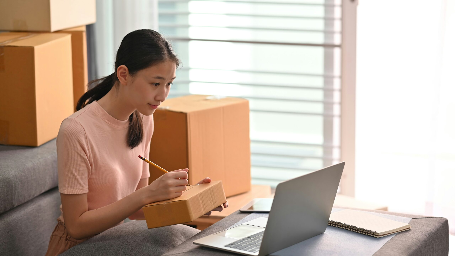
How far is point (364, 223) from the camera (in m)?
3.848
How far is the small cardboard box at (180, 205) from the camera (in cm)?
383.2
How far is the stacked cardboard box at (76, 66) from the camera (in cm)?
485.3
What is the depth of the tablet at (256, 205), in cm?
410.1
